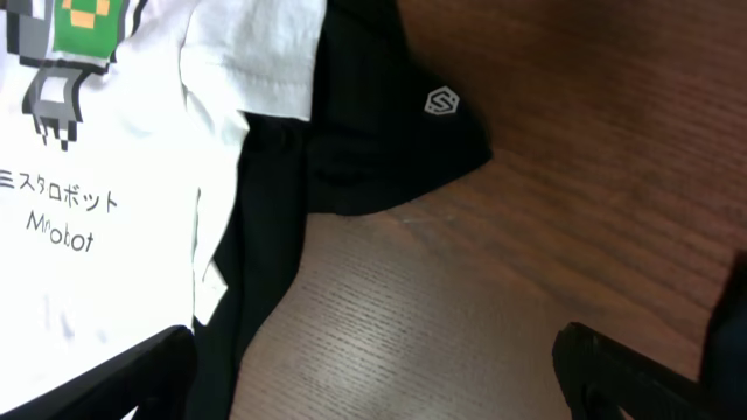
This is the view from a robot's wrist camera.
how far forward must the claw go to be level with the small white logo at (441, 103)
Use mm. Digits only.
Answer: 143
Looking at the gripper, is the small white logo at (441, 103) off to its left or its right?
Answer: right
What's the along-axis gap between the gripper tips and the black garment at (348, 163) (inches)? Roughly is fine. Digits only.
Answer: 5
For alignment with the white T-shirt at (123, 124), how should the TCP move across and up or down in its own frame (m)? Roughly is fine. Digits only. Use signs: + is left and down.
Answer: [+0.15, -0.02]
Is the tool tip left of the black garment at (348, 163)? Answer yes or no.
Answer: No.
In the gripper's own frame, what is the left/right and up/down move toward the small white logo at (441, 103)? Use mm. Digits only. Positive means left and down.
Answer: [-36, -33]
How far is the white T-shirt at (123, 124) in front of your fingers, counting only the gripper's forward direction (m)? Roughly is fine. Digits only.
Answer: 0.15
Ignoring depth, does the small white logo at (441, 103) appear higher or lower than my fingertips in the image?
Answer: Higher.
